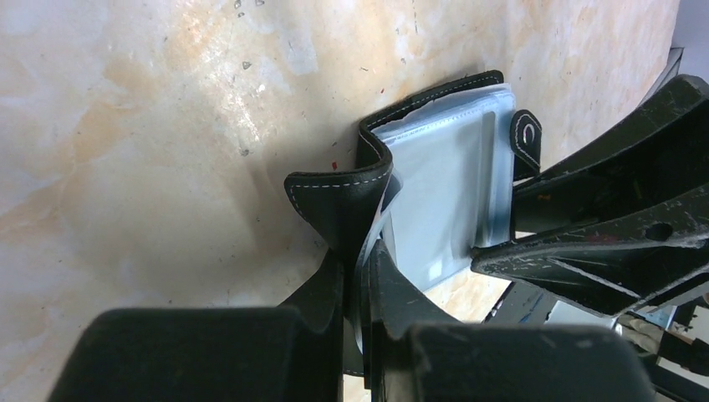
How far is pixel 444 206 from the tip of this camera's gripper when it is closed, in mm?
51

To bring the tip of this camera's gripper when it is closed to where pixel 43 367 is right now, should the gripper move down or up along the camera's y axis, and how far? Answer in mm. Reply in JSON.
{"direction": "down", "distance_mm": 23}

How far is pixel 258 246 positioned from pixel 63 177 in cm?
5.9

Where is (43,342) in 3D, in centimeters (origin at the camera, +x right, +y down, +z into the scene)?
(-8.1, 3.6, 9.1)

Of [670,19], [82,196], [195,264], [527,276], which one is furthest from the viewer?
[670,19]

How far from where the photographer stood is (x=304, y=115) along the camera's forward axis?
126 mm

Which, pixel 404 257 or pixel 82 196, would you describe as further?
pixel 404 257

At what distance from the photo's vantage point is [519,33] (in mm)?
209

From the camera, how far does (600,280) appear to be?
17.5 cm

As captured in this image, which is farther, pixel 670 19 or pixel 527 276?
pixel 670 19

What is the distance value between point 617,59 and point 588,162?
0.247 m

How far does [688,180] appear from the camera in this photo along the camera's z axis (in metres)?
0.161

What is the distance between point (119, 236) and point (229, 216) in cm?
3.1

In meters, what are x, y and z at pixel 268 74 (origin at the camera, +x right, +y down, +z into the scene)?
(-0.029, -0.039, 0.113)

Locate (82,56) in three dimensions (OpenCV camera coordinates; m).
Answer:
(-0.063, -0.033, 0.081)

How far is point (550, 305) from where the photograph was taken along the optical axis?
39.0 cm

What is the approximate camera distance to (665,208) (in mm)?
148

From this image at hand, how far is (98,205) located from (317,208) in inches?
2.28

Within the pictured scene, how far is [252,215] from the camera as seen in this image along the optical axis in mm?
123

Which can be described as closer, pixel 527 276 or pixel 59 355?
pixel 59 355

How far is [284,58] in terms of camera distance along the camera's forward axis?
0.115 meters

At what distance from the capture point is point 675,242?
144 millimetres

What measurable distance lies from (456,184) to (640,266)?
98 mm

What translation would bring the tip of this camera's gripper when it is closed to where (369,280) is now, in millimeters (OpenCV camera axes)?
(3, 6, -33)

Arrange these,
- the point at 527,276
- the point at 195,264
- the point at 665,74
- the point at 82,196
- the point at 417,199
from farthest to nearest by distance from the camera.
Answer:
the point at 665,74 > the point at 527,276 > the point at 417,199 > the point at 195,264 > the point at 82,196

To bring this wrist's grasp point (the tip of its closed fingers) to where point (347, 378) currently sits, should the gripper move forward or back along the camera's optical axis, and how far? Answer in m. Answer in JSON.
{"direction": "forward", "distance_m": 0.035}
